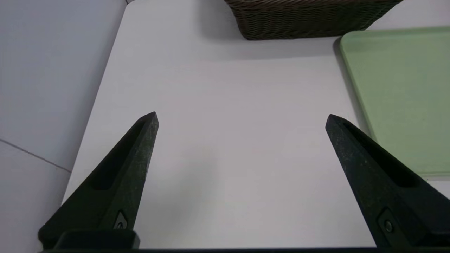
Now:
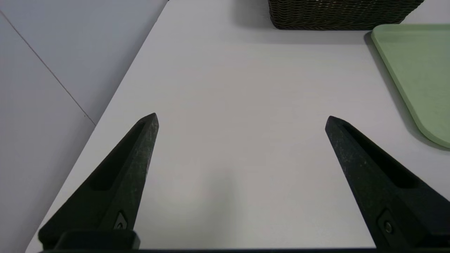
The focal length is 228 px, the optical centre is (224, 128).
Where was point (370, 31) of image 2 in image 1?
[339, 37]
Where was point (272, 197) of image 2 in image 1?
[246, 239]
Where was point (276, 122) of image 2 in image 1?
[248, 157]
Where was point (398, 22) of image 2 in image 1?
[365, 28]
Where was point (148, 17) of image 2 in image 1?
[108, 31]
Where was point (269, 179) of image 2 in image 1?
[243, 221]
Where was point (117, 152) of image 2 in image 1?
on the gripper
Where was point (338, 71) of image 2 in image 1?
[307, 90]
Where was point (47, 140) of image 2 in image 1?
[21, 206]
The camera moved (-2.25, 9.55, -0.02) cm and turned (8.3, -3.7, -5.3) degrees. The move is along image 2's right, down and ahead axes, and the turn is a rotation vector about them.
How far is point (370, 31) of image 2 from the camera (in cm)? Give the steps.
In image 1: (339, 37)
Lens distortion: small
With the camera's turn undone = (339, 37) rotated by (-8.3, 3.7, 5.3) degrees = (359, 82)
Parallax in y = 82 - 31 = 51 px
Pixels from centre = 82 - 128 = -46 px
Depth = (focal length * move down - pixels from centre * move ahead) / parallax = (228 * 9.55 - (-46) * (-0.02)) / 51 = (2177.4 - 0.92) / 51 = 2176.48 / 51 = 42.7 cm
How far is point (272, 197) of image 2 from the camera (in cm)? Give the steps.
In image 1: (246, 239)
Lens distortion: small
With the camera's turn undone = (246, 239) rotated by (-8.3, 3.7, 5.3) degrees = (251, 287)
Parallax in y = 287 - 197 = 90 px
Pixels from centre = 287 - 128 = 159 px
Depth = (focal length * move down - pixels from centre * move ahead) / parallax = (228 * 9.55 - 159 * (-0.02)) / 90 = (2177.4 - (-3.18)) / 90 = 2180.58 / 90 = 24.2 cm
